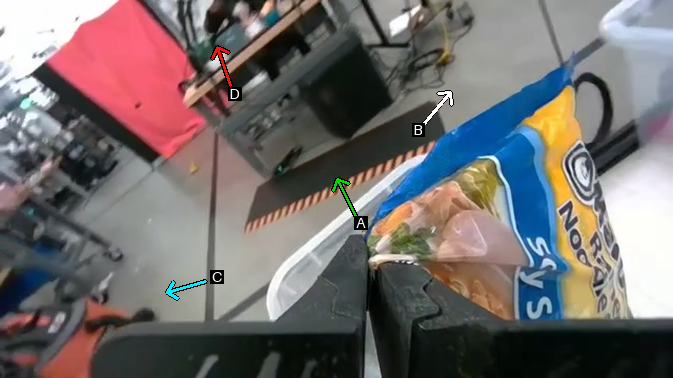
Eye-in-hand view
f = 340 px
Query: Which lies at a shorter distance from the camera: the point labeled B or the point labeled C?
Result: the point labeled B
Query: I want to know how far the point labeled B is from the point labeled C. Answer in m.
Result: ~2.4 metres
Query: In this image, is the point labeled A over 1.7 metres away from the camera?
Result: yes
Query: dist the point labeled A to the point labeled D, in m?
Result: ~1.2 metres
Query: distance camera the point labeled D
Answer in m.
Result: ~2.3 metres
